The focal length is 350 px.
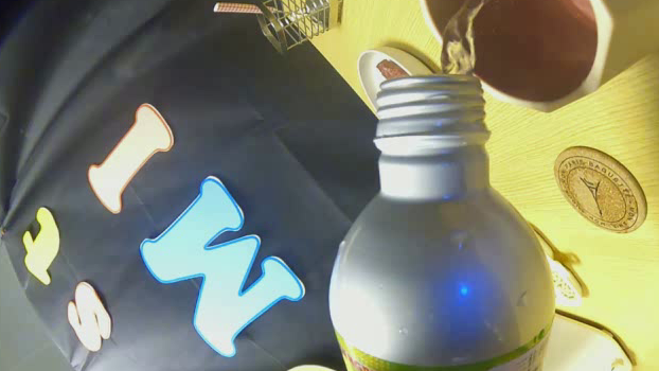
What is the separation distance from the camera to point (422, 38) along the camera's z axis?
325 mm

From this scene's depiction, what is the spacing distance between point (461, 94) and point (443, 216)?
33mm

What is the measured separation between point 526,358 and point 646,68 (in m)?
0.190

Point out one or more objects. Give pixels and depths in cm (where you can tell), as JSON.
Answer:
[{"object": "bottle", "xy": [442, 304], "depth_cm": 6.7}, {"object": "coaster", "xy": [600, 189], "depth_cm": 22.3}, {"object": "cup", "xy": [553, 7]}]

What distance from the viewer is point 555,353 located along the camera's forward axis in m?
0.320

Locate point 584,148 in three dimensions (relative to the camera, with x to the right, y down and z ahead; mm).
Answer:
(189, -41, 214)

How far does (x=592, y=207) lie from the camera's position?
24.5cm

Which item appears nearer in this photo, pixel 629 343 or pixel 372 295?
pixel 372 295

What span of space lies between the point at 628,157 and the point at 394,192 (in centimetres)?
21.0

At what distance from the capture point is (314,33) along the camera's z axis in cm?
51.1

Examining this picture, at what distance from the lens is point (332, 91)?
2.377ft

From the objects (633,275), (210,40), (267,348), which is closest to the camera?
(633,275)

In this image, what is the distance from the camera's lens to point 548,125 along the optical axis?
0.797ft

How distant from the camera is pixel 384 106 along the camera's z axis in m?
0.085

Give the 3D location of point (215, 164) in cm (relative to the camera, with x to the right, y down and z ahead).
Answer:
(-24.9, -5.8, 72.5)

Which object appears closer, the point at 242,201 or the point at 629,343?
the point at 629,343

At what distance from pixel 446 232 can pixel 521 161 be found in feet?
0.988

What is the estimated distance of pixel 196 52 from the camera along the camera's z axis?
77.1 centimetres
